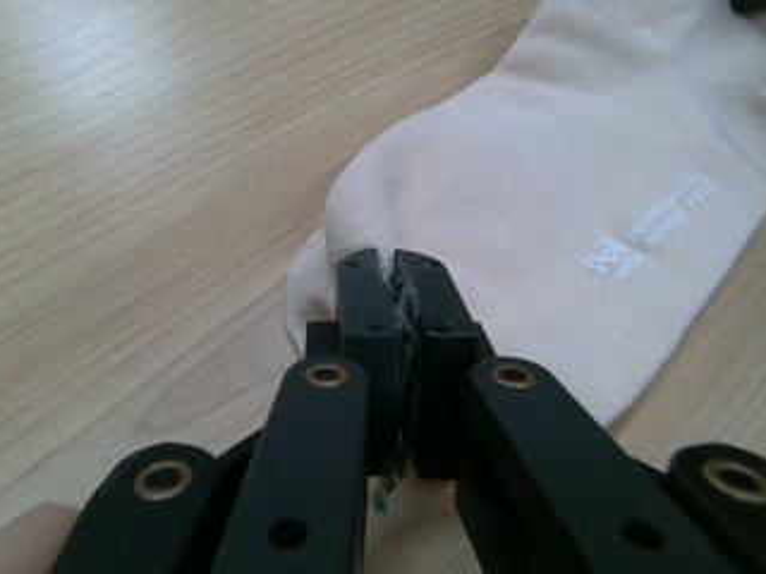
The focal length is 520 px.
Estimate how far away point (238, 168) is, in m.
0.143
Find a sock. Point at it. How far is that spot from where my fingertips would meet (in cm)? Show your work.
Where the fingertips would meet: pixel (382, 316), depth ≈ 11.2 cm
Sock: pixel (582, 182), depth ≈ 13.7 cm
Ahead = object depth - fingertip depth = 13.7 - 11.2 = 2.5 cm
Right of the fingertips ≈ 5.6 cm
Down from the fingertips ≈ -3.4 cm
Straight-line distance = √(ahead² + right² + down²) = √(2.5² + 5.6² + (-3.4)²) = 7.0 cm
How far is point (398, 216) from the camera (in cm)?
11.8
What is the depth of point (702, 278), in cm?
13.5
